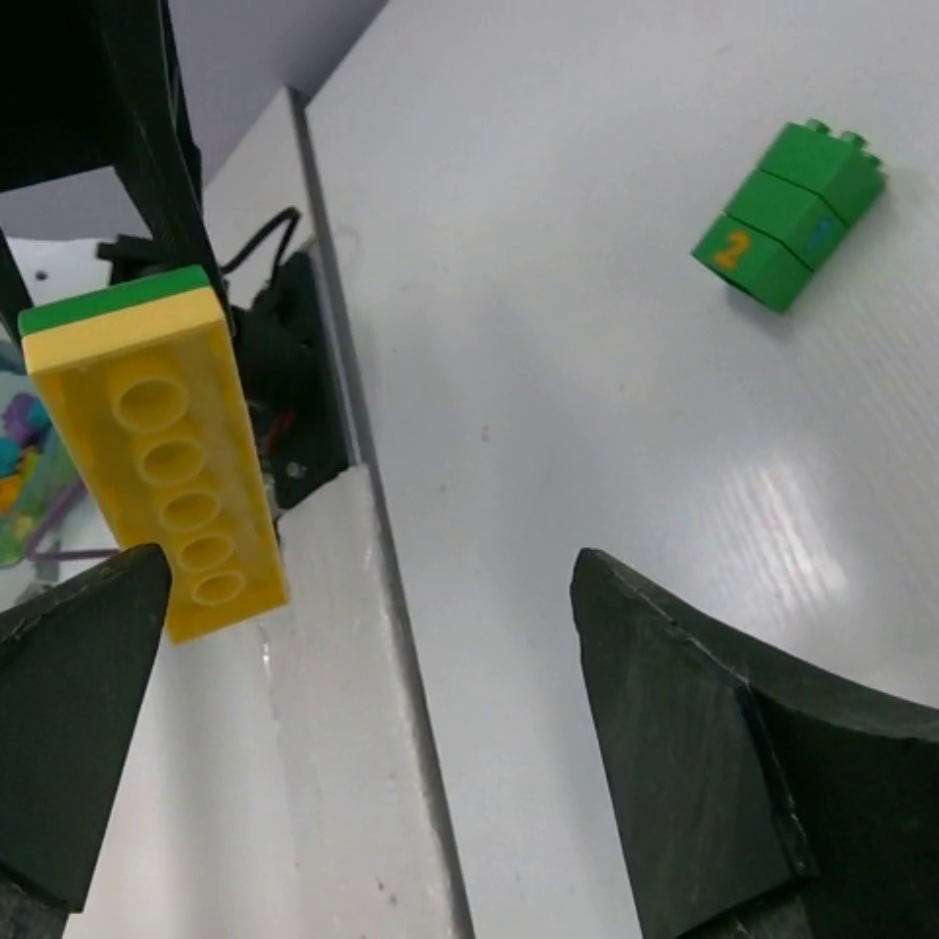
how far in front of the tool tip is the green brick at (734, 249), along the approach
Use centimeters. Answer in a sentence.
Depth-wise, along the approach, the green brick at (734, 249) lies in front of the fingers by 17.0 cm.

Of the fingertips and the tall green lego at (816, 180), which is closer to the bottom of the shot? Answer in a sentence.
The fingertips are closer to the bottom edge than the tall green lego at (816, 180).

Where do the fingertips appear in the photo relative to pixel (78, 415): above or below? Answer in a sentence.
In the photo, the fingertips are below pixel (78, 415).

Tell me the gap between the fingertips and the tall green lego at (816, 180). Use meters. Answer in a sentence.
From the end effector fingertips to the tall green lego at (816, 180) it is 0.231 m.

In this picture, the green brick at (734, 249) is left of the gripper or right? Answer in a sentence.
Measured against the claw, the green brick at (734, 249) lies right.

